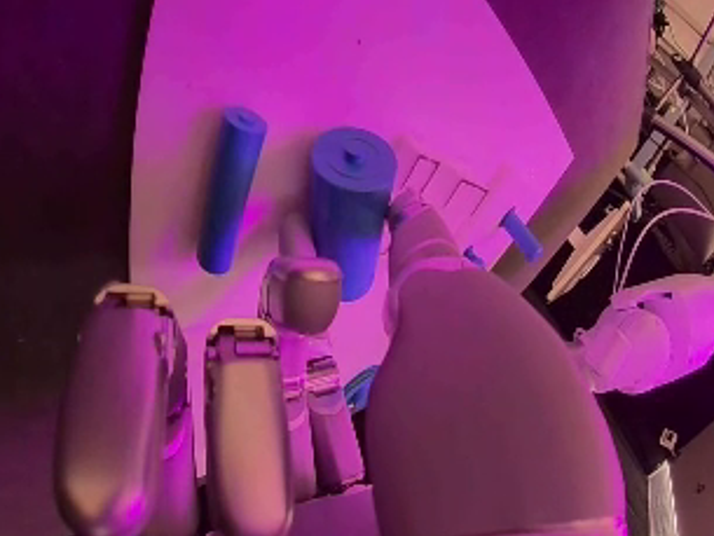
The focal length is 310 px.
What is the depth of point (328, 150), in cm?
11.3
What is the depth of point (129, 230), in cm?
9.2
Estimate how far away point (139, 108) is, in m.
0.07
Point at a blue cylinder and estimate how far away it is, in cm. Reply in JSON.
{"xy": [239, 134], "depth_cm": 8.3}
